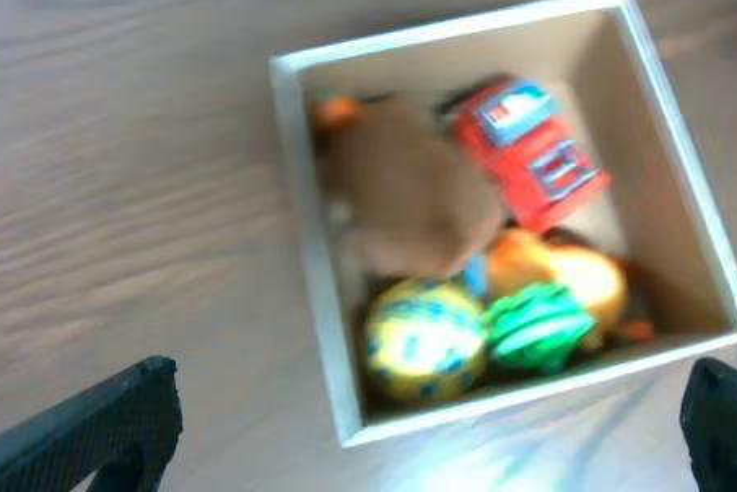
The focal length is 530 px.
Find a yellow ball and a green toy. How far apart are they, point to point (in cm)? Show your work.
Yellow ball: pixel (423, 338), depth: about 25.1 cm
Green toy: pixel (531, 325), depth: about 25.4 cm
Offset in the image plane: about 5.2 cm
Depth offset = 25.4 - 25.1 = 0.3 cm
Total distance = sqrt(offset in the image plane^2 + depth offset^2) = sqrt(5.2^2 + 0.3^2) = 5.2 cm
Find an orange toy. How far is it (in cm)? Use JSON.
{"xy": [575, 272], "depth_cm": 28.6}
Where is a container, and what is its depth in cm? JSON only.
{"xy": [680, 184], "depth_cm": 25.8}
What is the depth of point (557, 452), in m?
0.313
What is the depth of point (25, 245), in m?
0.339
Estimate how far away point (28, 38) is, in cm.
37.8
